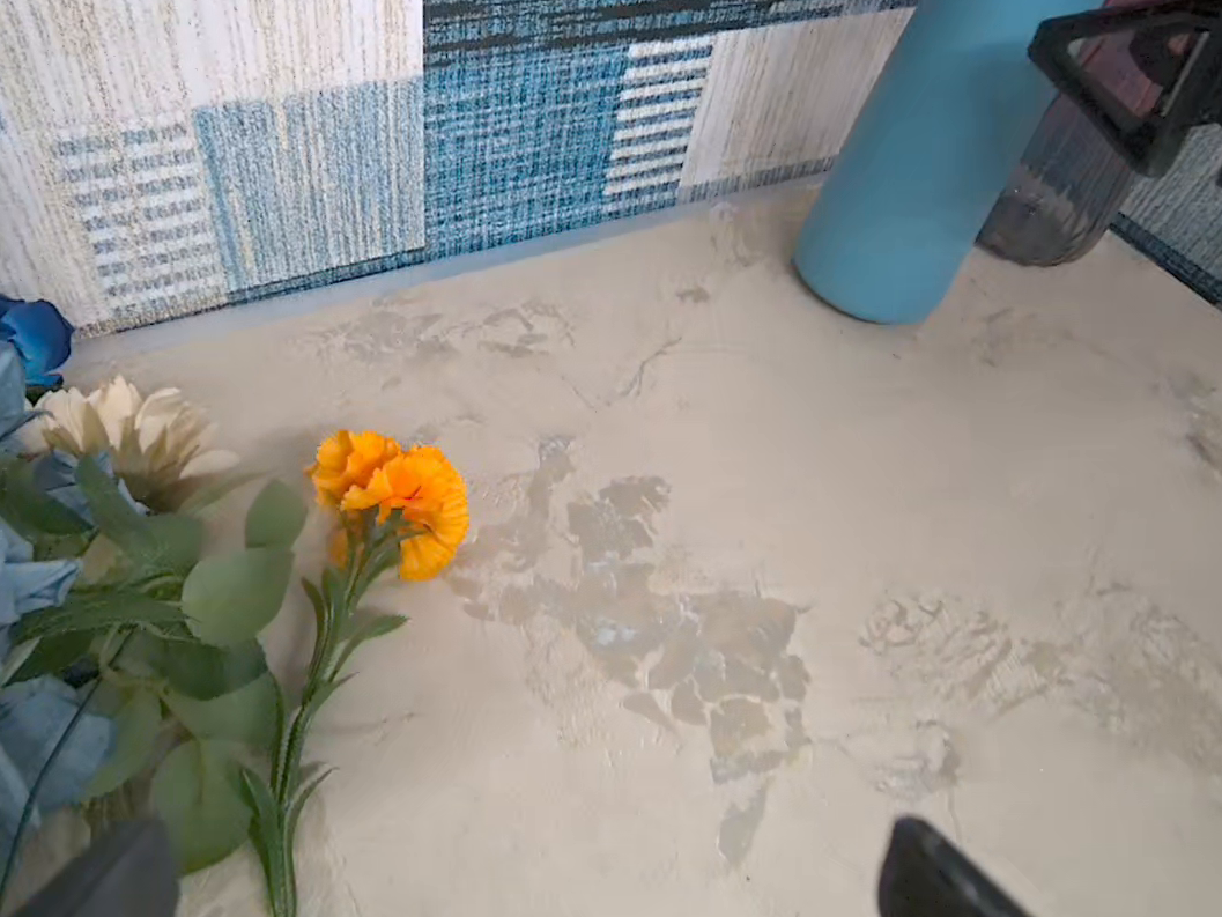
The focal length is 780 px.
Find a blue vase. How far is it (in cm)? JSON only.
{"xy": [958, 101], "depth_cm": 41.5}
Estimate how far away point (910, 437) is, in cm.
45.3
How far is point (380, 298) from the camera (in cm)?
48.1
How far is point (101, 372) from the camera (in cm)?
42.0
